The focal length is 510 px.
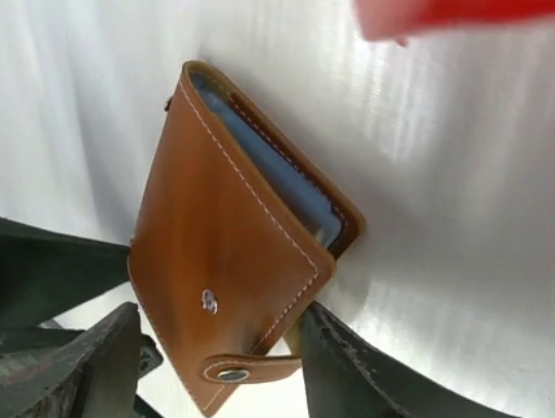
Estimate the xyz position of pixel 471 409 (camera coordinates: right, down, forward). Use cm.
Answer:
(2.9, 3.0, 7.7)

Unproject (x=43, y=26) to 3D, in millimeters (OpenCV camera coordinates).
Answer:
(-104, -81, 223)

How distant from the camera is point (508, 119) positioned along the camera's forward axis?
112mm

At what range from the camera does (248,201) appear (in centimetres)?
13.8

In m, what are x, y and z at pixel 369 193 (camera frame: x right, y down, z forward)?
(0.025, -0.004, 0.141)

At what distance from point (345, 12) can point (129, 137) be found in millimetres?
113

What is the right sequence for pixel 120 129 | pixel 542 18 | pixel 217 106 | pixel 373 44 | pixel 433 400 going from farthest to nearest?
pixel 120 129
pixel 217 106
pixel 373 44
pixel 542 18
pixel 433 400

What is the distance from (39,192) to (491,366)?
25.6cm

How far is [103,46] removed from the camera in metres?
0.20

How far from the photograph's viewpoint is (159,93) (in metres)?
0.18

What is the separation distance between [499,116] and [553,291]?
0.04 m

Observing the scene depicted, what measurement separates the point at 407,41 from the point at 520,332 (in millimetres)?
74

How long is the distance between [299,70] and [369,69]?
0.071 ft

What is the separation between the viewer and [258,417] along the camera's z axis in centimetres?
21.8

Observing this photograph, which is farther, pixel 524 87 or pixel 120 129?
pixel 120 129

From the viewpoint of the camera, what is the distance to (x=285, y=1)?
138 millimetres

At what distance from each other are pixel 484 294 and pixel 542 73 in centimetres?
5.3

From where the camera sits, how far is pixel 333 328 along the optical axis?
119 millimetres

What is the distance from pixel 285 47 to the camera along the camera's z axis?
143mm

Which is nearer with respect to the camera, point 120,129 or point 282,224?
point 282,224

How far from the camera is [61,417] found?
0.07m

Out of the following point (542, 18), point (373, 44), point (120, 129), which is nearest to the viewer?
point (542, 18)
